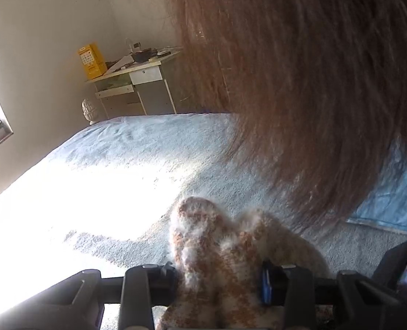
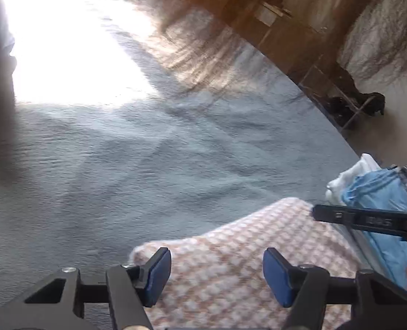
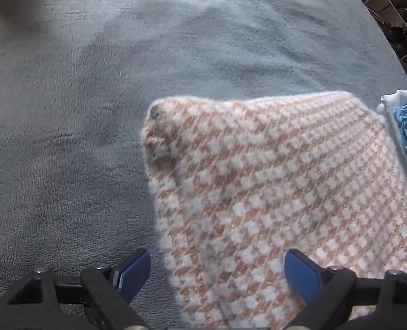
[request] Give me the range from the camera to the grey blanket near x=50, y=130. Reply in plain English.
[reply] The image puts the grey blanket near x=50, y=130 at a depth of 0.185 m.
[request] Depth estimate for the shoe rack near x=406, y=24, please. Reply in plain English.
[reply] The estimated depth of the shoe rack near x=406, y=24 from the camera is 1.144 m.
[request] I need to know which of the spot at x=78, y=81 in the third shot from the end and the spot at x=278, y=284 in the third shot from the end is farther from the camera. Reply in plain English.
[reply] Between the spot at x=78, y=81 in the third shot from the end and the spot at x=278, y=284 in the third shot from the end, the one lying at greater depth is the spot at x=78, y=81 in the third shot from the end.
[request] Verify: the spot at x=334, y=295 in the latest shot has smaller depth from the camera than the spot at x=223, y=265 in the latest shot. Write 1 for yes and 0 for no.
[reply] 1
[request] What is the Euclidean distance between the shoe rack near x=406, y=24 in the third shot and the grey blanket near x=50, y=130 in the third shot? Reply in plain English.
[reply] Straight-line distance, the shoe rack near x=406, y=24 in the third shot to the grey blanket near x=50, y=130 in the third shot: 1.831 m.
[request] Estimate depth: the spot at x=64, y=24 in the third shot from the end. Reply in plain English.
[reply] The distance from the camera to the spot at x=64, y=24 in the third shot from the end is 1.907 m.
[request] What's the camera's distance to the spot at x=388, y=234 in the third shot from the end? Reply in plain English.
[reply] The distance between the lens and the spot at x=388, y=234 in the third shot from the end is 0.390 m.
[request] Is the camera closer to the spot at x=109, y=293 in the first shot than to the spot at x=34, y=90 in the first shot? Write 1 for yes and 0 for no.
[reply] 1
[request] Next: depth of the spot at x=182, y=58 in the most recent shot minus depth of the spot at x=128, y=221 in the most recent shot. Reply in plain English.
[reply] How much farther the spot at x=182, y=58 in the most recent shot is than the spot at x=128, y=221 in the most recent shot from the camera: 0.074 m.
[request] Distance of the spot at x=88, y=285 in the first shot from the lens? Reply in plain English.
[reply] By my estimate, the spot at x=88, y=285 in the first shot is 0.081 m from the camera.
